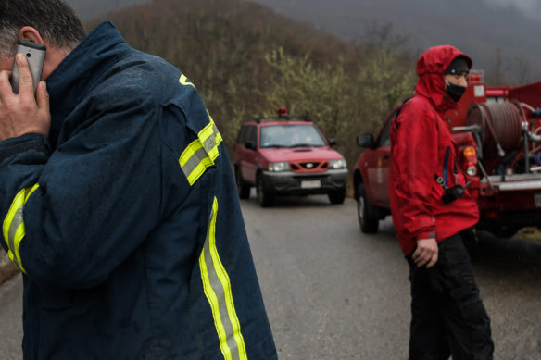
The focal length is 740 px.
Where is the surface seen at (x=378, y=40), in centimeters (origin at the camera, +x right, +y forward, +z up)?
(520, 3546, 675)

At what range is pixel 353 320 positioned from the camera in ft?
21.4

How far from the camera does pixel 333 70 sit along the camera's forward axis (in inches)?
1301

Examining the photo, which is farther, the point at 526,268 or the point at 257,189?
the point at 257,189

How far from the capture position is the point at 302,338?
6078mm

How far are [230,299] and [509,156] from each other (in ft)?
24.0

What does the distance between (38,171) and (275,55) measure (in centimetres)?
3621

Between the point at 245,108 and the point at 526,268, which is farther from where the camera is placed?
the point at 245,108

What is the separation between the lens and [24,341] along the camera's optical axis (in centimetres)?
176

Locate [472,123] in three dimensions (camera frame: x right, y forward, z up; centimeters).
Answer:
(236, 859, 66)

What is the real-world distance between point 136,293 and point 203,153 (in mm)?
338

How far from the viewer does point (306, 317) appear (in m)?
6.69

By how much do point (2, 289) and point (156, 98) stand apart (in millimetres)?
7810

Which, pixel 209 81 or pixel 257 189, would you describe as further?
pixel 209 81

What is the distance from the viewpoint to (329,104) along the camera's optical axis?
96.9 feet

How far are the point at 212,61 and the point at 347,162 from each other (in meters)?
40.7

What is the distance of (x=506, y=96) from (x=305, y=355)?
17.8ft

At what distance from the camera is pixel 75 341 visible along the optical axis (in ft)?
5.31

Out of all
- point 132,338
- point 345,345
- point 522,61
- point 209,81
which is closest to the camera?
point 132,338

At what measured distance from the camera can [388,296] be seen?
24.0ft

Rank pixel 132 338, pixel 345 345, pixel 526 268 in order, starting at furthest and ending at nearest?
pixel 526 268, pixel 345 345, pixel 132 338

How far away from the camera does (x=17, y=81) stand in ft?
5.55

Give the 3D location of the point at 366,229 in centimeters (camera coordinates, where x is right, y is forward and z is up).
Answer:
(150, 1157, -76)
